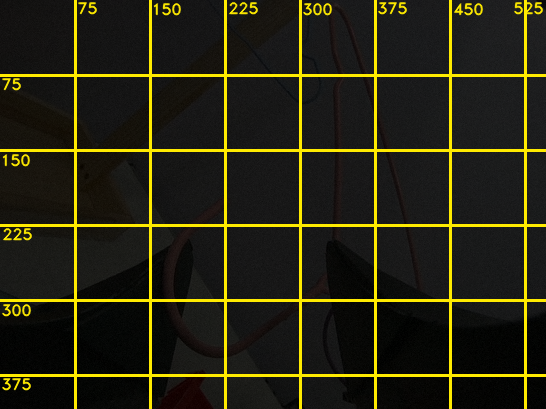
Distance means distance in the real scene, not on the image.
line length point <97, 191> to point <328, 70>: 21.6 inches
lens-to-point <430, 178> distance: 27.8 inches
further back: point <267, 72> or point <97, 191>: point <267, 72>
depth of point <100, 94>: 25.0 inches
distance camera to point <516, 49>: 27.0 inches
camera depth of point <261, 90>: 31.3 inches
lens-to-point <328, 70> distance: 30.0 inches
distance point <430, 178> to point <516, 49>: 12.4 inches
